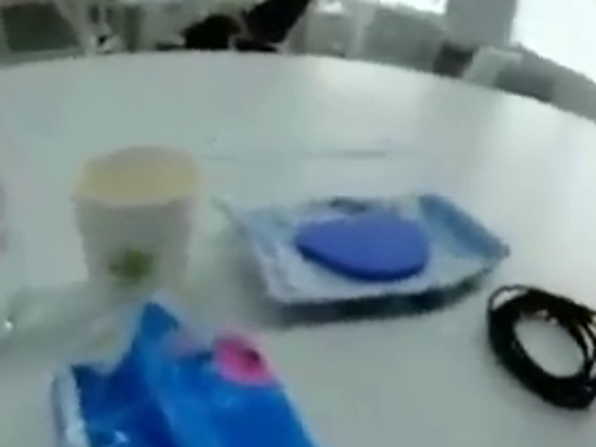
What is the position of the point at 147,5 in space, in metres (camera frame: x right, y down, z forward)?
(-0.915, -1.480, 2.618)

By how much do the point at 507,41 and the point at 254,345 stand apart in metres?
2.95

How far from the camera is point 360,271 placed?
0.30m

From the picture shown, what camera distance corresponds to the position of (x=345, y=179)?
0.45m

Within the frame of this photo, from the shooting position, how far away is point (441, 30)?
7.830 feet

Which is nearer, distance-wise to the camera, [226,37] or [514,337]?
[514,337]

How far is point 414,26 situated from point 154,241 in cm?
253.9

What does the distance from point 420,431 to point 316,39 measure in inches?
122.37

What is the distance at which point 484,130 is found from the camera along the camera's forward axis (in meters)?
0.79

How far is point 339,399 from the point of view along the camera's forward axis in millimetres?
214

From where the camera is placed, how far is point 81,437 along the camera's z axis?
0.15 metres

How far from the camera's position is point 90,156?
412 millimetres

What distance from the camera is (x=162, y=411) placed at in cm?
15.4

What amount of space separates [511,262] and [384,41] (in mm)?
2280

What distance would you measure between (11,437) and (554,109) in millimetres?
1834

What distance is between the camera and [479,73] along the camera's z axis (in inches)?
53.30

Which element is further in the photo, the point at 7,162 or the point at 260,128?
the point at 260,128

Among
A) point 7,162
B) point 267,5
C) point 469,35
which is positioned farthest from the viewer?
point 469,35

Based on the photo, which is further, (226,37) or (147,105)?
(226,37)

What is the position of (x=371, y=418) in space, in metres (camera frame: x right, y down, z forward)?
(0.038, 0.094, 0.207)

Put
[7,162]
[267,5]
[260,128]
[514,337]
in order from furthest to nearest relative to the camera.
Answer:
1. [267,5]
2. [260,128]
3. [7,162]
4. [514,337]

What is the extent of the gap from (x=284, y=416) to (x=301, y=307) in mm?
90

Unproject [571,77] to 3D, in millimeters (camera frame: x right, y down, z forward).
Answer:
(1580, -930, 2198)
